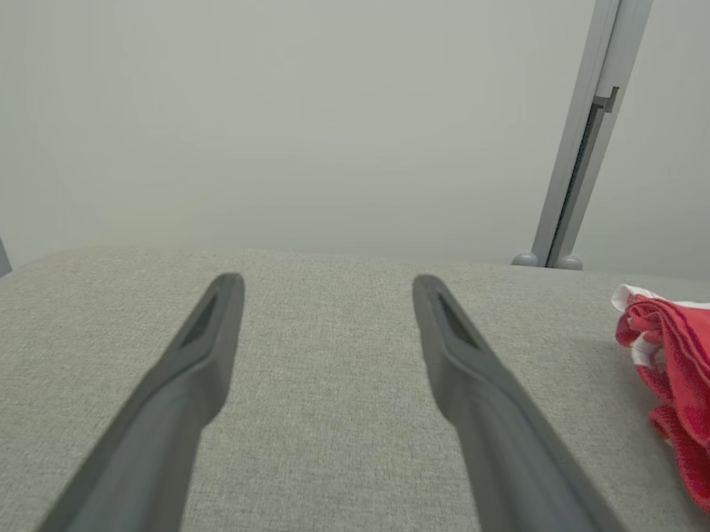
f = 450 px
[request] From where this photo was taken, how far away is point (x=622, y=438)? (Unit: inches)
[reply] approximately 10.0 in
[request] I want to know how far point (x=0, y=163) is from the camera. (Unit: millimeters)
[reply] approximately 761 mm
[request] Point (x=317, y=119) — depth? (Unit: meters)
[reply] approximately 0.675 m
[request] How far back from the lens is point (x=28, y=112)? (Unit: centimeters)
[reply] approximately 70.6 cm
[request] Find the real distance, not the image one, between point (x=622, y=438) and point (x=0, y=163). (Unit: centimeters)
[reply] approximately 97.4 cm
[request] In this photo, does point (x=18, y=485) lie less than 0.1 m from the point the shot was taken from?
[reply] no
